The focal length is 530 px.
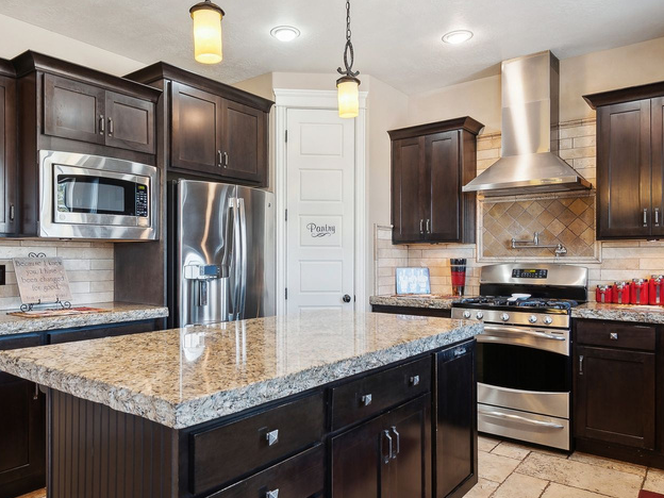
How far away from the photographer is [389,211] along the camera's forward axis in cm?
468

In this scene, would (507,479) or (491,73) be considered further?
(491,73)

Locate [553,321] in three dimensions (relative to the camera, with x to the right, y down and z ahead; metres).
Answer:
(1.41, 0.47, 3.50)

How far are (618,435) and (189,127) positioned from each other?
11.1 ft

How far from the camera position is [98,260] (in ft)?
11.8

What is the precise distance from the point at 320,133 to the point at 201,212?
135cm

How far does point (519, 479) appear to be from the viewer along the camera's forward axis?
3100 mm

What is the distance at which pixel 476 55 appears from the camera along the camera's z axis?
4.09m

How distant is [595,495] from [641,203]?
188cm

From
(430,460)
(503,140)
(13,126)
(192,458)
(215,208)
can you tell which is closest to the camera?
(192,458)

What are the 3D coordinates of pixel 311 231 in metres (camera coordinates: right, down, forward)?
(-0.18, -0.14, 4.32)

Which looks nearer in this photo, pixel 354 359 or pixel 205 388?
pixel 205 388

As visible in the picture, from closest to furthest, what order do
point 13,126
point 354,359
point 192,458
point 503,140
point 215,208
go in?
point 192,458 → point 354,359 → point 13,126 → point 215,208 → point 503,140

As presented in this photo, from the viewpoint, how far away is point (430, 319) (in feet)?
8.79

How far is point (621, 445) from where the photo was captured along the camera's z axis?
3.38 m

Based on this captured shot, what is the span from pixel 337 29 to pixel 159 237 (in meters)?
1.83

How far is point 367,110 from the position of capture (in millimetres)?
4413

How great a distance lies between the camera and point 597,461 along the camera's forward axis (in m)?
3.41

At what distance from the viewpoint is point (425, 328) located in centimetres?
234

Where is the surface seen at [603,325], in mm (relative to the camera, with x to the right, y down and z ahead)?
(1677, 473, 3417)

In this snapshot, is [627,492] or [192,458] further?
[627,492]

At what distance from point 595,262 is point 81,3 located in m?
3.90

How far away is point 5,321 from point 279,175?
2343 millimetres
